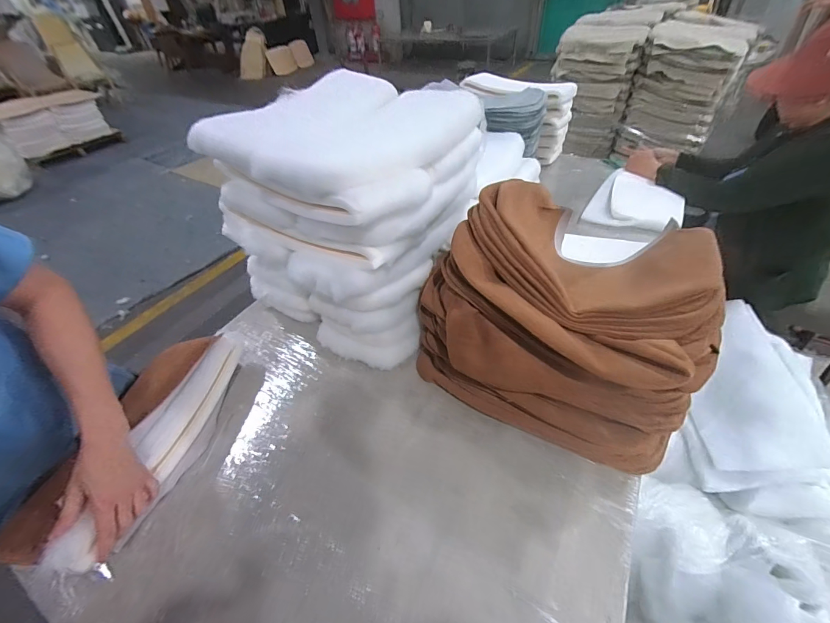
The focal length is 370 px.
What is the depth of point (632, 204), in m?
1.233
